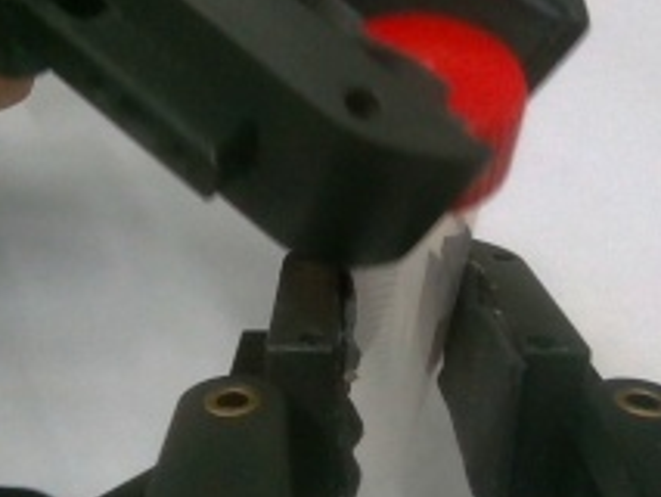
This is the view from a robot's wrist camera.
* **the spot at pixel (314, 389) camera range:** 0.074 m
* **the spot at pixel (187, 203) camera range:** 0.274 m
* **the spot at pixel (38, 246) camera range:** 0.263 m
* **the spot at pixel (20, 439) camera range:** 0.213 m
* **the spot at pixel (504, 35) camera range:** 0.072 m
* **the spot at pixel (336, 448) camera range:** 0.076 m
